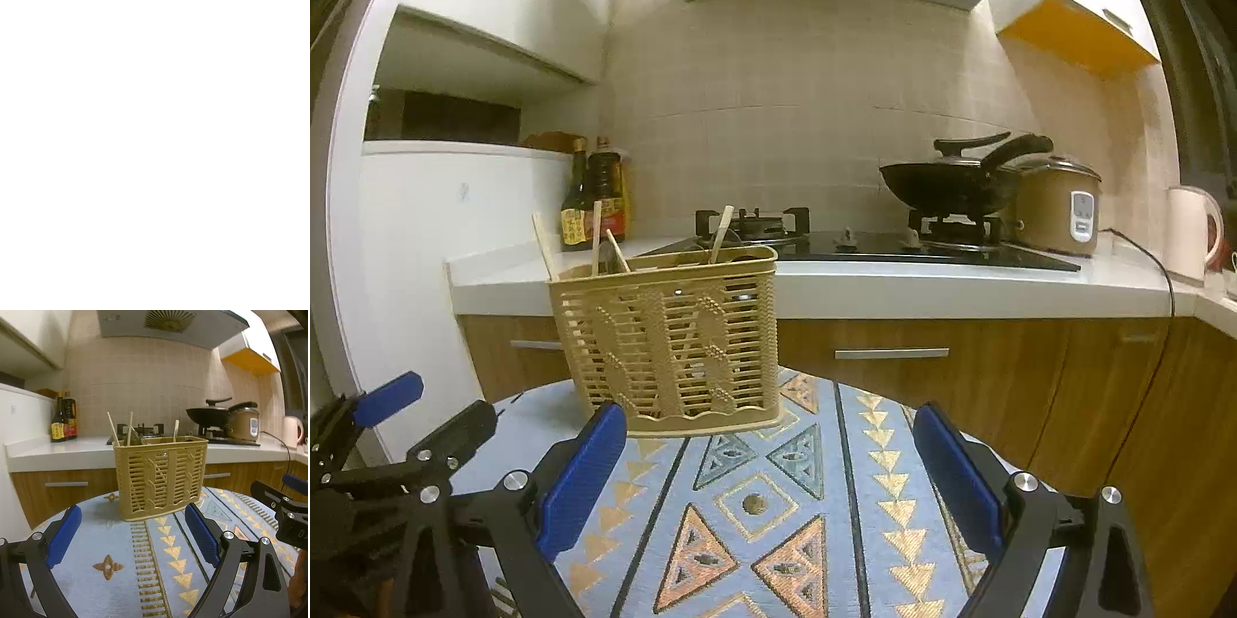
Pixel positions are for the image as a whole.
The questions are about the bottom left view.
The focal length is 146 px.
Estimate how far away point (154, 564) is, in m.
0.169
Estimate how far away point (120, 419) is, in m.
0.909
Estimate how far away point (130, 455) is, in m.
0.225
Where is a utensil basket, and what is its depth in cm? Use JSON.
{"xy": [158, 480], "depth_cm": 25.0}
